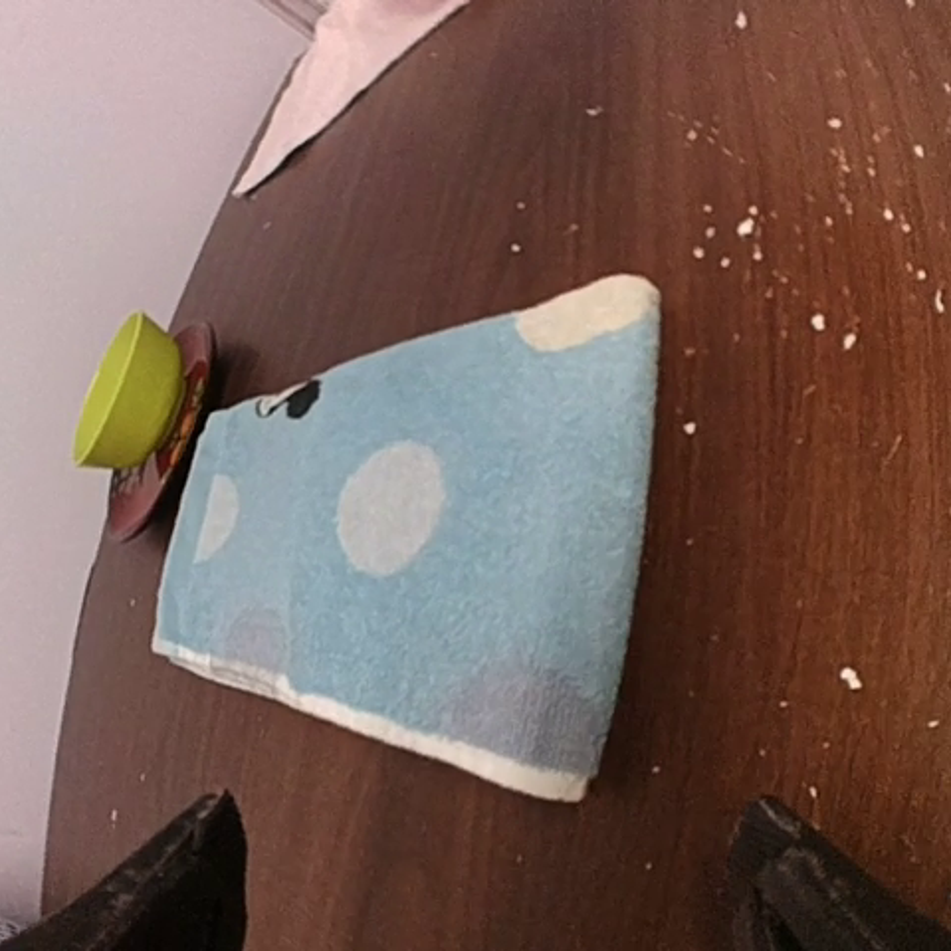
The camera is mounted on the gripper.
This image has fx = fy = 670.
The gap from the gripper tips to the light blue towel near 405,563 is around 107 millimetres.
